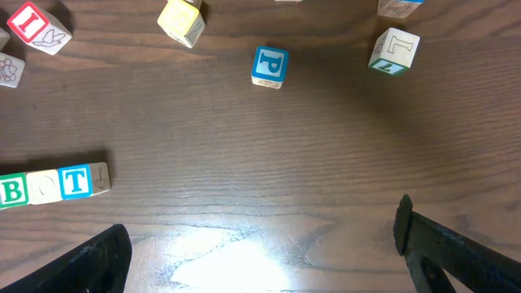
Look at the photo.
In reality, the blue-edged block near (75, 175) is 29 millimetres wide.
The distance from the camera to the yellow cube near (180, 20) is 245 millimetres.
